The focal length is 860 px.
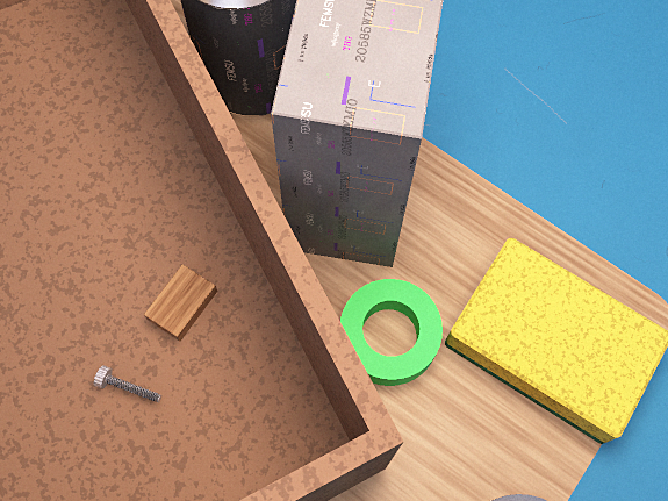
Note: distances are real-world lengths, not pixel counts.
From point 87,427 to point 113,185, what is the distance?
143 millimetres

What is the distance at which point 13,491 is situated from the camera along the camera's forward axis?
18.42 inches

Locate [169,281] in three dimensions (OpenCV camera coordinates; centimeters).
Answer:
(-9.3, 1.8, 49.5)

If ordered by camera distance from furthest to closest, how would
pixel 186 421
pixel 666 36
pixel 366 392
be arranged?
pixel 666 36, pixel 186 421, pixel 366 392

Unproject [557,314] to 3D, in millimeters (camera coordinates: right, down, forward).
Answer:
(123, 35, 474)

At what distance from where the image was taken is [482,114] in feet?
1.80

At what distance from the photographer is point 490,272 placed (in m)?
0.48

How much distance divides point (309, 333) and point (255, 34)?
0.533 ft

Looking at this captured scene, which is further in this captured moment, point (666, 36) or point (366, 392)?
point (666, 36)

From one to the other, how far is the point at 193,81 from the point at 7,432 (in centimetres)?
21.8

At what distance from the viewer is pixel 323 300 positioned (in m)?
0.38

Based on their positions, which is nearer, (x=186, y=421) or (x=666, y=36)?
(x=186, y=421)

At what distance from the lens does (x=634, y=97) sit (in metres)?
0.56

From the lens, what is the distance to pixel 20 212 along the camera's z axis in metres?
0.52

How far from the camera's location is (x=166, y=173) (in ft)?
1.74

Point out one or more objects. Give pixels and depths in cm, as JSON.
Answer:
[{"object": "block", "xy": [180, 302], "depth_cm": 49.0}, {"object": "box", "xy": [357, 88], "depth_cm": 36.0}]

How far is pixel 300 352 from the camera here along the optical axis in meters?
0.49

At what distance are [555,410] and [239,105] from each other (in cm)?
25.9
